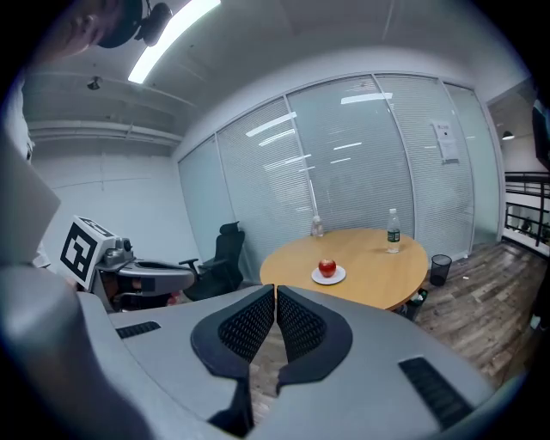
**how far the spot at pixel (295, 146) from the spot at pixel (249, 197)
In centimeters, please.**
79.1 cm.

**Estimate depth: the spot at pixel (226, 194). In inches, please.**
66.8 in.

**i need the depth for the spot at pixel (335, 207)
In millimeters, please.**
1239 mm.

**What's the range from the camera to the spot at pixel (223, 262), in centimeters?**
117.1 cm.

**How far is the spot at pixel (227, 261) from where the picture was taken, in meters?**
1.168 m.

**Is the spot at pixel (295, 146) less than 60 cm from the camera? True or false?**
False.

